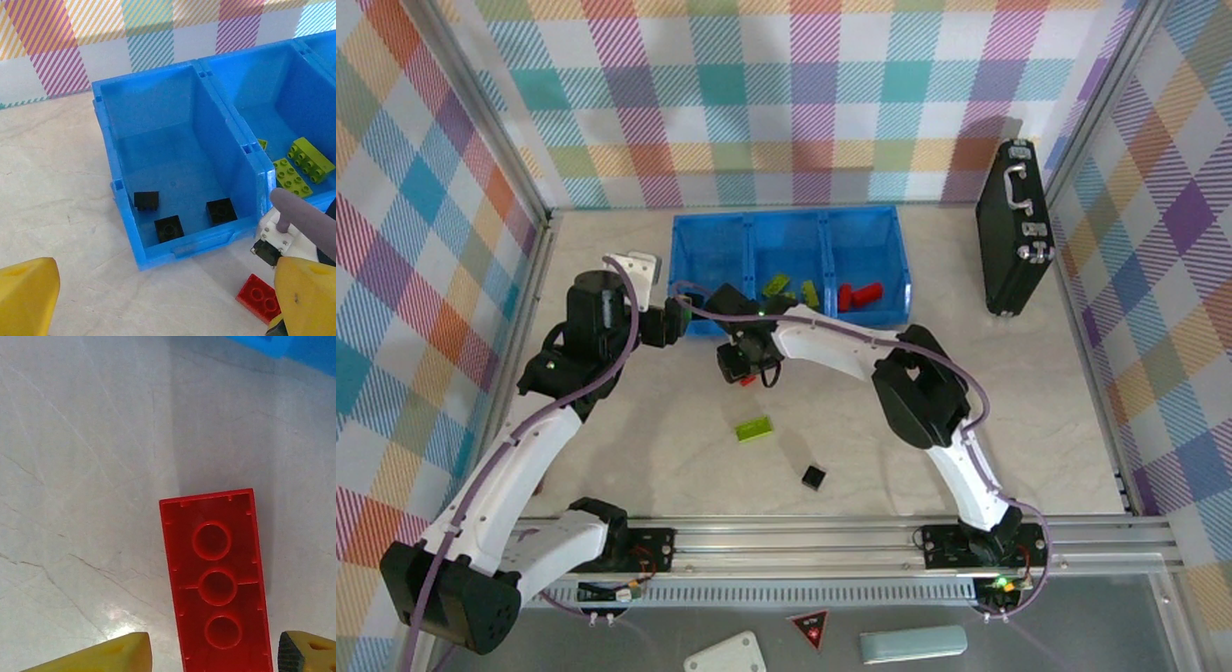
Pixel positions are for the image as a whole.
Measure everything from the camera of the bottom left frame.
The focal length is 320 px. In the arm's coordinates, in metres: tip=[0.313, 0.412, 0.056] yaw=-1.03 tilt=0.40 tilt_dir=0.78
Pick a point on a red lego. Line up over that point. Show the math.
Red lego: pixel (219, 581)
Spot straight below the gripper: (220, 627)
Offset right in the picture ≈ -0.001 m
Offset up in the picture ≈ 0.017 m
Picture right, in the arm's axes = (cos(yaw), sin(yaw)) = (cos(-1.03), sin(-1.03)) = (0.515, -0.857)
Picture up, in the arm's axes = (-sin(yaw), cos(yaw)) = (0.857, 0.515)
Move = offset right * picture right + offset up * picture up = -0.001 * (0.515, -0.857) + 0.017 * (0.857, 0.515) = (0.014, 0.010) m
New position = tip + move = (0.313, 0.412) + (0.014, 0.010) = (0.327, 0.422) m
Distance to move = sqrt(0.014^2 + 0.010^2) = 0.017 m
Lined up before moving (within 0.02 m)? 0.017 < 0.02, so yes
